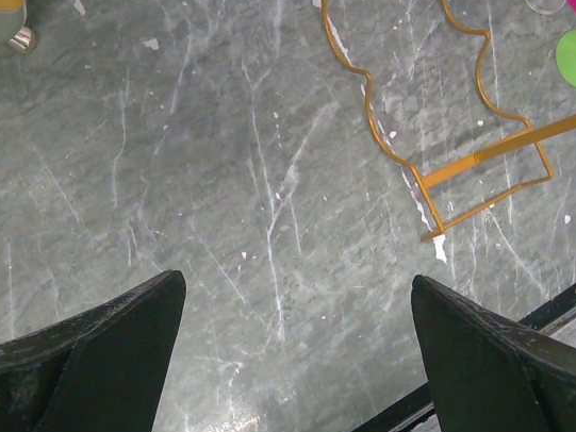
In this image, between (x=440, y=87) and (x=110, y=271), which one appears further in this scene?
(x=440, y=87)

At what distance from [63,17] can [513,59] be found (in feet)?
1.60

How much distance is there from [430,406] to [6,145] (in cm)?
48.7

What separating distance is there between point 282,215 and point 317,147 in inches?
3.16

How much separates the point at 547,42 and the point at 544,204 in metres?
0.20

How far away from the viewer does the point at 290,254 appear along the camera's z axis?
1.367 feet

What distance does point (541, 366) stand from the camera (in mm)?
72

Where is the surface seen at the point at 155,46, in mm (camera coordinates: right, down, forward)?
(-127, -163, 409)

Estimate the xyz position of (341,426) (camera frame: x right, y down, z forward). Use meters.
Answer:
(0.054, 0.213, 0.412)

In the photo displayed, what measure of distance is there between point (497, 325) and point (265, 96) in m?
0.37

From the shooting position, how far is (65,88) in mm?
389

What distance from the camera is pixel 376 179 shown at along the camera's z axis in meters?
0.44

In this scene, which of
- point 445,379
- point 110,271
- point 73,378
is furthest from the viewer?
point 110,271

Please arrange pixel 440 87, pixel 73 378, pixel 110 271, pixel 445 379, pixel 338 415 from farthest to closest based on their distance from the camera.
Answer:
1. pixel 440 87
2. pixel 338 415
3. pixel 110 271
4. pixel 445 379
5. pixel 73 378

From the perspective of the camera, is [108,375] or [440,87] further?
[440,87]

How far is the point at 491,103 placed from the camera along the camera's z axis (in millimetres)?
474

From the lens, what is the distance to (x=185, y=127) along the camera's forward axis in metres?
0.41

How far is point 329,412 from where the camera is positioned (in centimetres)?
41.1

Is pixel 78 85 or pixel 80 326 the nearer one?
pixel 80 326

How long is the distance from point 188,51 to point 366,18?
0.20 meters

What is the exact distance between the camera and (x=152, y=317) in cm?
12.5

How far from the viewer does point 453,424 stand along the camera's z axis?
112mm

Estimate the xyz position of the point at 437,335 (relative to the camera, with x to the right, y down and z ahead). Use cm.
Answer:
(4.5, 3.6, 12.3)
